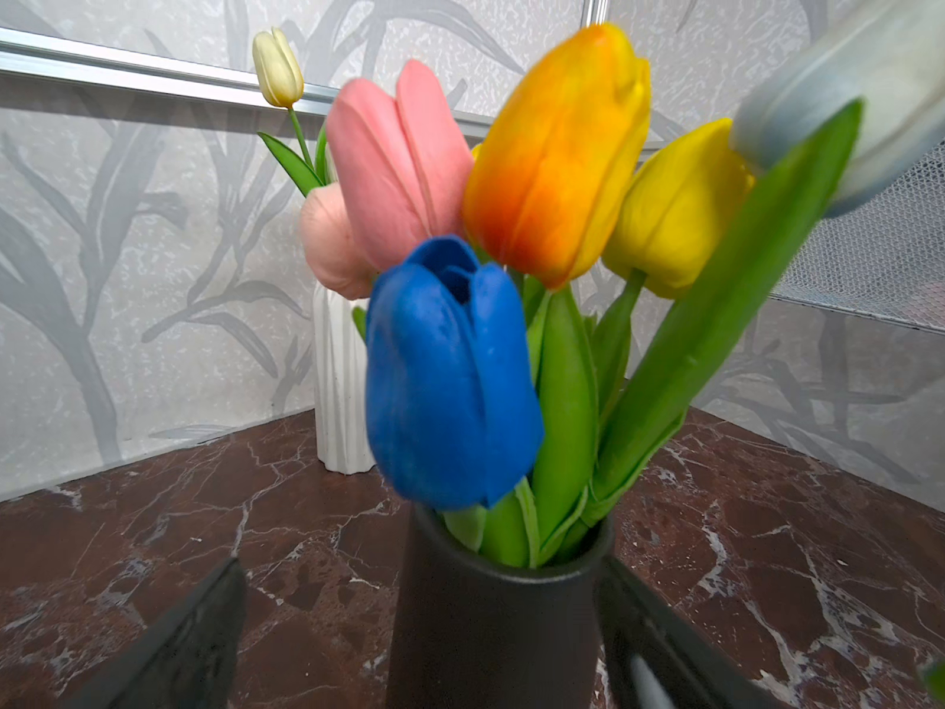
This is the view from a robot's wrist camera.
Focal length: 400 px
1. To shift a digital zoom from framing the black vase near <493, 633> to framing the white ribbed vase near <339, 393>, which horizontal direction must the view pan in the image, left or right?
Left
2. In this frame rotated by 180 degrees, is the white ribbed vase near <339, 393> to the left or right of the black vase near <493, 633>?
Right
